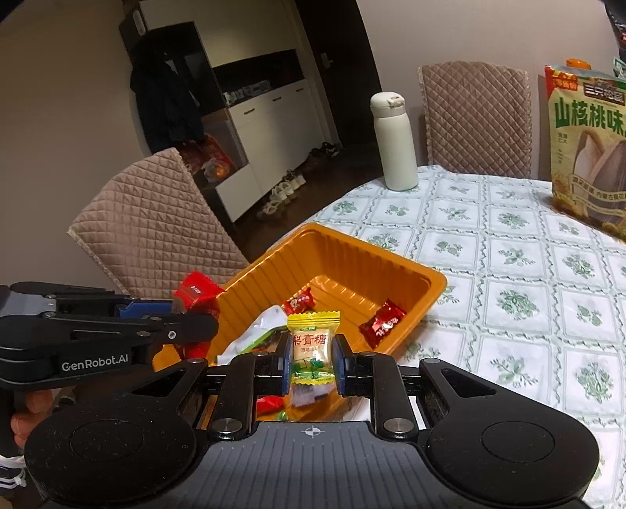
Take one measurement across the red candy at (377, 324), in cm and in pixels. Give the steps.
Actual size ≈ 5.0 cm
Edge pixels: (365, 338), (396, 305)
Size in the image = √((396 - 365)² + (338 - 305)²) = 45 px
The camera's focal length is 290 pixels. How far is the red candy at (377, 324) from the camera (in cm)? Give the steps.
Distance from the camera = focal length × actual size / size in the image = 290 × 5.0 / 45 = 32.2 cm
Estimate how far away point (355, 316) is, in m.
0.337
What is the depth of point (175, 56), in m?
1.612
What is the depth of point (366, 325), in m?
0.308
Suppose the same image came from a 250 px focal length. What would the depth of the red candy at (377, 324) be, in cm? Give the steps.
Distance from the camera = focal length × actual size / size in the image = 250 × 5.0 / 45 = 27.8 cm
